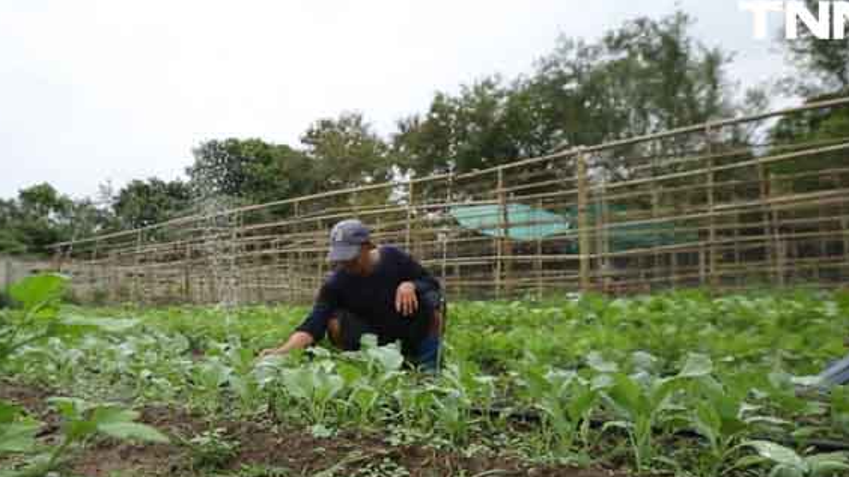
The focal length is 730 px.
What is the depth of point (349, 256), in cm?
439.6
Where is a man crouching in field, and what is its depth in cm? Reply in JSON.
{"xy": [374, 300], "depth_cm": 461.4}
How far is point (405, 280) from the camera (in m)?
4.711
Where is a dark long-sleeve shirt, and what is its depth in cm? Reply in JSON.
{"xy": [377, 298], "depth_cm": 461.0}
